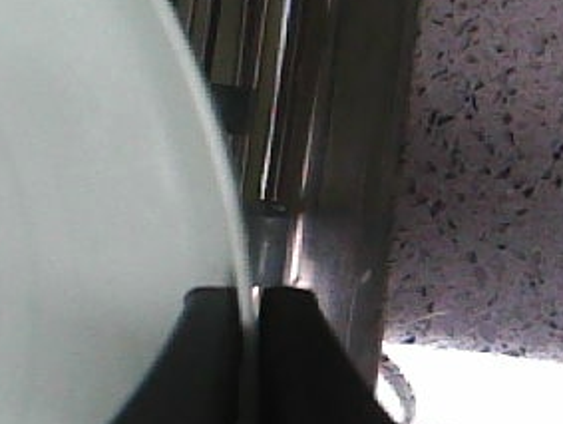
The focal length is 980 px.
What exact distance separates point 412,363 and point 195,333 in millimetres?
96

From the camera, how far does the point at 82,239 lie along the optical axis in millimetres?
144

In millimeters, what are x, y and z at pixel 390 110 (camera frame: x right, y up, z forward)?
(21, 19, 187)

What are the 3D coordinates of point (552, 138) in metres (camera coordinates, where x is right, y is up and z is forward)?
(0.051, 0.014, 0.187)

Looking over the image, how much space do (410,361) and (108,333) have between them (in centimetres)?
6.8

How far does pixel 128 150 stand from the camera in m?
0.139

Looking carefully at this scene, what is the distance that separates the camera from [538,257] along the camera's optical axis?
0.623ft

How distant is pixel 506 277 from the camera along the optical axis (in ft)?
0.623

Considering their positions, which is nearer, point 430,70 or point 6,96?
point 6,96

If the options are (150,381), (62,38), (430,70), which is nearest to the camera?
(150,381)

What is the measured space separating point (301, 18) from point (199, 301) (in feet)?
0.383

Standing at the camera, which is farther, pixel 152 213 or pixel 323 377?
pixel 152 213

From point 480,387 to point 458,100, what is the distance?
0.054 metres

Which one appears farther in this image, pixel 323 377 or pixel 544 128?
pixel 544 128

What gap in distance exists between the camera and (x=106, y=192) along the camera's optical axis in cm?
14.1

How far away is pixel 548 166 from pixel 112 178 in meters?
0.089

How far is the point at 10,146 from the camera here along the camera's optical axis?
14.4cm

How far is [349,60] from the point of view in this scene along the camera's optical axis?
20.1 centimetres

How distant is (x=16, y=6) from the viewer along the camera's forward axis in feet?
0.458

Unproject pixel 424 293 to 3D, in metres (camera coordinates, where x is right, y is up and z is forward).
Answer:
(0.027, -0.015, 0.189)

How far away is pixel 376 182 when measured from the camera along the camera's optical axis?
190 millimetres

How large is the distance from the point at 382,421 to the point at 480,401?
4.29 inches

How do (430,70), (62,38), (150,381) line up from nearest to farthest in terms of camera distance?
(150,381), (62,38), (430,70)
